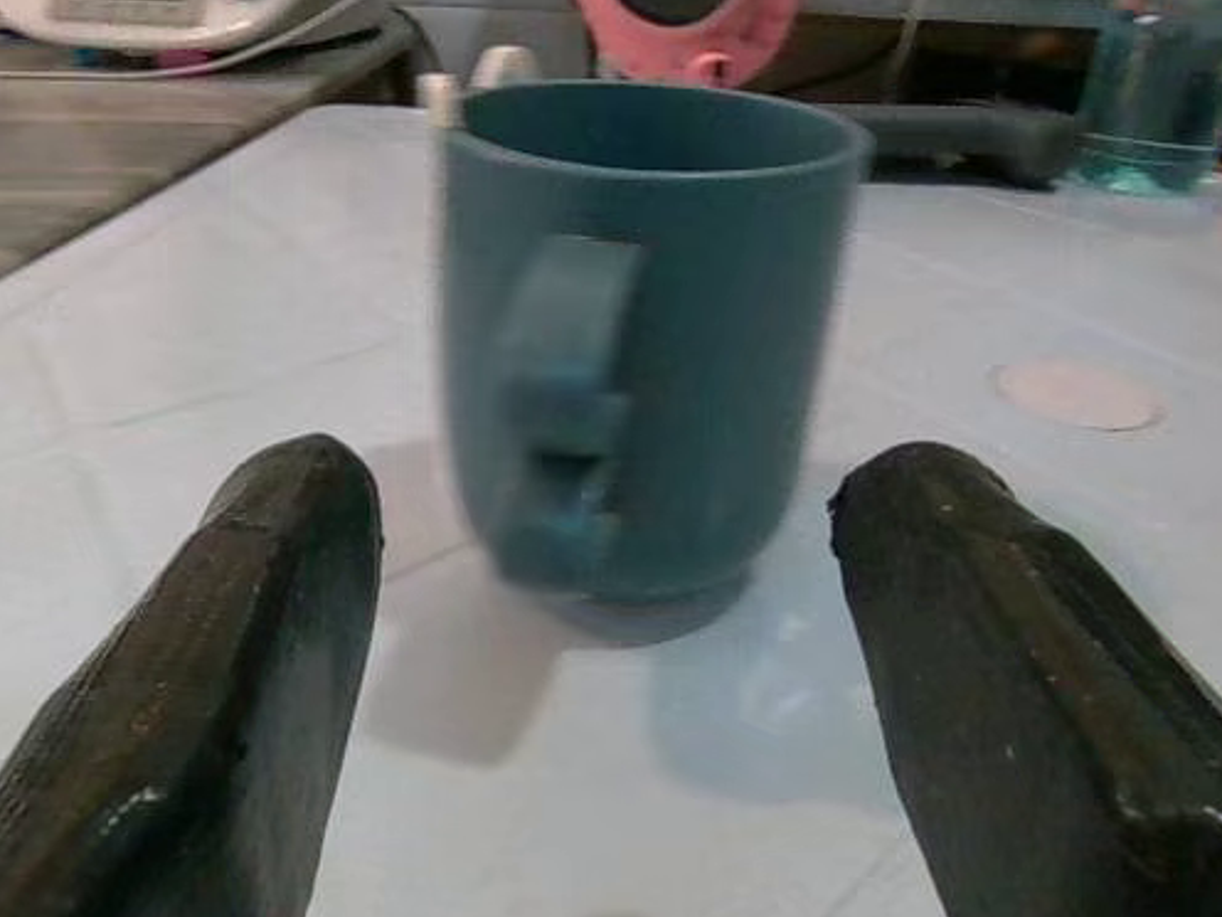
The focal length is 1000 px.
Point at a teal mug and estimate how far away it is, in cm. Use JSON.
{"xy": [636, 277], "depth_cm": 17.3}
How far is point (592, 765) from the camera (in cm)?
18.3
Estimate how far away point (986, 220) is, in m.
0.485
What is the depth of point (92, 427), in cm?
28.6
